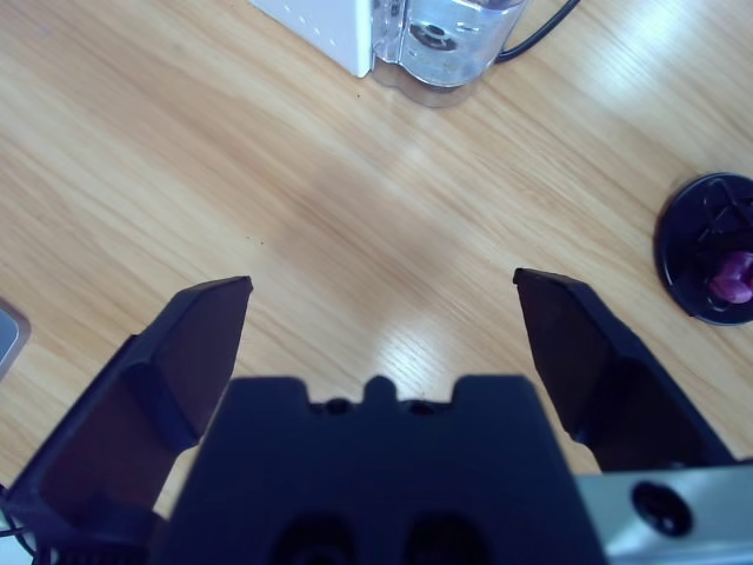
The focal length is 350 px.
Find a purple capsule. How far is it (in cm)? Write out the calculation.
Position in the image: (730, 277)
Endpoints: (730, 252), (730, 303)
Size in pixels = 303 − 252 = 51 px
Real size ≈ 3.2 cm
Depth = focal length × real size ÷ size in pixels = 350 × 3.2 ÷ 51 = 22.0 cm
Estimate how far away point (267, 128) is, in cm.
24.0
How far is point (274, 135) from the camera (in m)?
0.240
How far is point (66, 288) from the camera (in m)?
0.234
